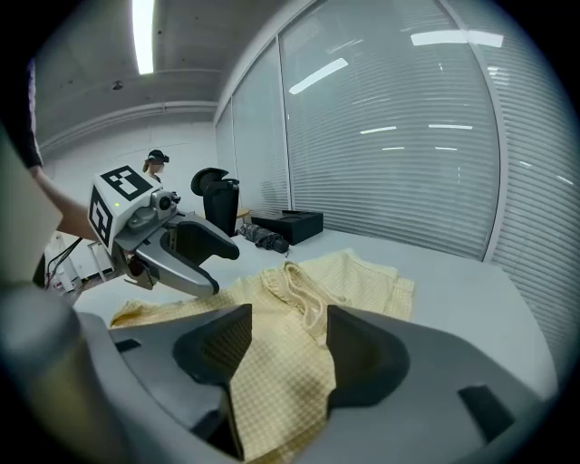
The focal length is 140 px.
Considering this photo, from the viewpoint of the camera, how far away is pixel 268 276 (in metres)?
0.214

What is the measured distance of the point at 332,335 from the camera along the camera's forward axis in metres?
0.081

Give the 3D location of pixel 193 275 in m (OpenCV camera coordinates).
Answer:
(-0.094, 0.038, 0.114)

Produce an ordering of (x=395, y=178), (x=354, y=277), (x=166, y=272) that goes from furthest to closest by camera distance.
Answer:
(x=395, y=178), (x=354, y=277), (x=166, y=272)

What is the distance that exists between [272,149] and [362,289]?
3.673 ft

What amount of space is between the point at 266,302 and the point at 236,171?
186.3 centimetres

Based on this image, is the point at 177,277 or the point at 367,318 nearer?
the point at 367,318

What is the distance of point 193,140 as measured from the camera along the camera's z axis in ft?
6.506

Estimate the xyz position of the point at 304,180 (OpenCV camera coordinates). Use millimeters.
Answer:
(85, -349, 827)

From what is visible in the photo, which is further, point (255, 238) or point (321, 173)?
point (321, 173)

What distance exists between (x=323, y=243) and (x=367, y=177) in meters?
0.367

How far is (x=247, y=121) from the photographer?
114.5 centimetres

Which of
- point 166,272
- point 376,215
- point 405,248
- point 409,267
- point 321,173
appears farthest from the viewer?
point 321,173

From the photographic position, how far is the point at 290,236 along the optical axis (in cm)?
45.2

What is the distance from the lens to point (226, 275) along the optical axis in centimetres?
31.1

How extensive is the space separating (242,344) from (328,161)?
0.780 metres

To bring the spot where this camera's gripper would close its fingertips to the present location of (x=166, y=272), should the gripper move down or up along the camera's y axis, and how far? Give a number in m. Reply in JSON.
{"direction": "up", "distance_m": 0.020}

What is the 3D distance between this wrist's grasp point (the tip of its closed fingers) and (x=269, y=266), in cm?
24.4

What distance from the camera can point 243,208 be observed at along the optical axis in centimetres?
161.1

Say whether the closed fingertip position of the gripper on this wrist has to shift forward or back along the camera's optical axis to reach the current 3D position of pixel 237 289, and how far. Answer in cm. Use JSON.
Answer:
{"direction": "forward", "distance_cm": 9.9}

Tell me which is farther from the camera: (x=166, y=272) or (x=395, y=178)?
(x=395, y=178)

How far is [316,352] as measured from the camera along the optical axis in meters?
0.132

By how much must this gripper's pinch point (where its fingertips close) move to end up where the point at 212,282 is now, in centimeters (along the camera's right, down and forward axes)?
(-7.2, -0.6, 1.7)

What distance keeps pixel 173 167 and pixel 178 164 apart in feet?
0.374

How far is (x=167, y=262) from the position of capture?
10.1 cm

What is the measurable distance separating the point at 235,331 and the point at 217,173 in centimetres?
86.9

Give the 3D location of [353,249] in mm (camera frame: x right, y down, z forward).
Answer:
(196, 42, 400)
